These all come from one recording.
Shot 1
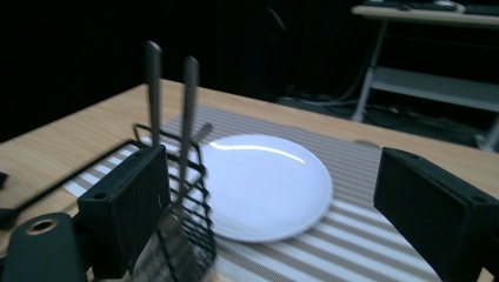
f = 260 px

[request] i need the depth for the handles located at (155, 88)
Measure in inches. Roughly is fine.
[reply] Roughly 7 inches from the viewpoint.
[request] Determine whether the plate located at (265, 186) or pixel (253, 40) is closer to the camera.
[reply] The plate located at (265, 186) is nearer the lens.
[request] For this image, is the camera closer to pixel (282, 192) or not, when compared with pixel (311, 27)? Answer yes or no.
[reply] yes
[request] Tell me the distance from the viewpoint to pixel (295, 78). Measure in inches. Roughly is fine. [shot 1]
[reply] Roughly 86 inches from the viewpoint.
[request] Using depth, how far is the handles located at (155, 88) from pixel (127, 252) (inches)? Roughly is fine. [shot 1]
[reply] Approximately 5 inches.
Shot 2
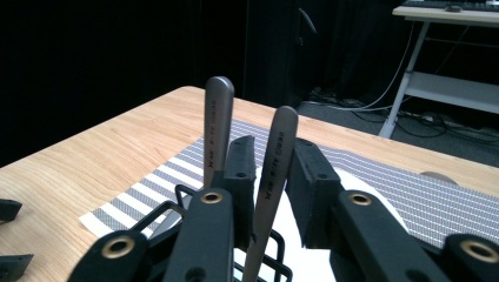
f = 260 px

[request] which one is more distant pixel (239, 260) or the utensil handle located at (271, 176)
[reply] Pixel (239, 260).
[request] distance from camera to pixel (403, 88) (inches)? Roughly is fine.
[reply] I'd estimate 60 inches.
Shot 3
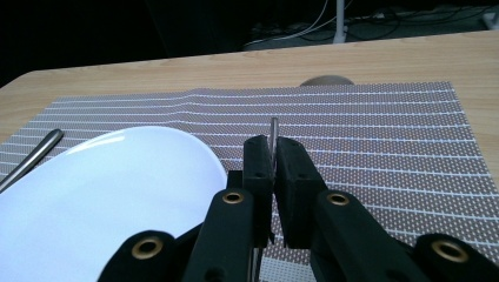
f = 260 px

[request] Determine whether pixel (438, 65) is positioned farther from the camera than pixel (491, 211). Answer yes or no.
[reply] yes
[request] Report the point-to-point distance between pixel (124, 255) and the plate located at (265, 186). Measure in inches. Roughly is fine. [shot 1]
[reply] That's roughly 11 inches.
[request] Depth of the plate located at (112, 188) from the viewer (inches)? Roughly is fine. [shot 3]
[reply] The plate located at (112, 188) sits about 7 inches away.
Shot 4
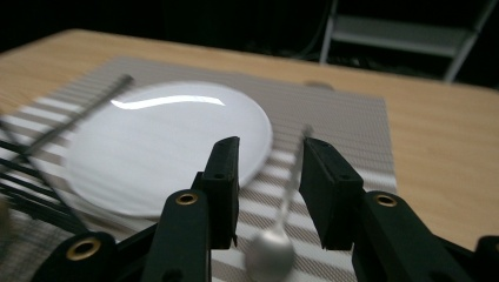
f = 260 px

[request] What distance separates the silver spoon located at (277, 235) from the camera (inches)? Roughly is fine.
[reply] That's 8 inches.
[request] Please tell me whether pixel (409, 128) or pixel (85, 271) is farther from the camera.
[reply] Pixel (409, 128), by depth.
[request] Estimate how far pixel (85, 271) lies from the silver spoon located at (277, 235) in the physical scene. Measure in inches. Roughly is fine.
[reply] approx 6 inches
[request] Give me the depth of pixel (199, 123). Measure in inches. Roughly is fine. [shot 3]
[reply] That's 9 inches.
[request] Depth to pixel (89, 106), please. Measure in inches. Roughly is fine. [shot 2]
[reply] Depth: 42 inches.
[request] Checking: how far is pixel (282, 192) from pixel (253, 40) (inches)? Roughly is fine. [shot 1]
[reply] Around 52 inches.
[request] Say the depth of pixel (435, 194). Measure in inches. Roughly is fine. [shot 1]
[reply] That's 3 inches.
